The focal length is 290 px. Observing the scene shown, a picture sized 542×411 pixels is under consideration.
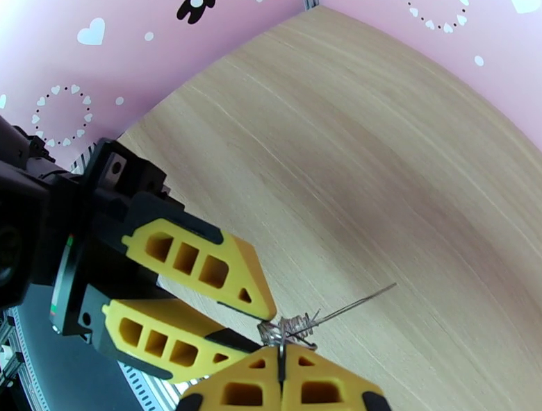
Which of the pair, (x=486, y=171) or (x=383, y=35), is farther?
(x=383, y=35)

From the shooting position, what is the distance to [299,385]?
0.066m

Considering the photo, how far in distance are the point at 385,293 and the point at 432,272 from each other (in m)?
0.076

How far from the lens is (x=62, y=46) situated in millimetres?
417

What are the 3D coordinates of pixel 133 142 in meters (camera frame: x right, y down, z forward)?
(-0.309, -0.142, 0.588)

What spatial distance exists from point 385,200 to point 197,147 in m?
0.345

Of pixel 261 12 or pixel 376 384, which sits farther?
pixel 261 12

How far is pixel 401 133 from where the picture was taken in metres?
0.449

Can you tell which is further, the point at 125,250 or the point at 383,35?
the point at 383,35

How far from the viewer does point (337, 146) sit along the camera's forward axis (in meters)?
0.465

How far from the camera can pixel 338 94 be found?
0.512 m

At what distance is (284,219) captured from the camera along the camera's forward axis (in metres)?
0.434

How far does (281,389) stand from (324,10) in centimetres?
85.3

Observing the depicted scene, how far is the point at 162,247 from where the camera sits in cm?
10.7

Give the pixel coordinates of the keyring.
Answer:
(290,330)

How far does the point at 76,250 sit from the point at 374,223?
378 millimetres

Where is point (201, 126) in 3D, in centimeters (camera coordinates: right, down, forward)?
(-13.7, -15.6, 55.2)

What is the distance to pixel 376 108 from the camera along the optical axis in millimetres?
481
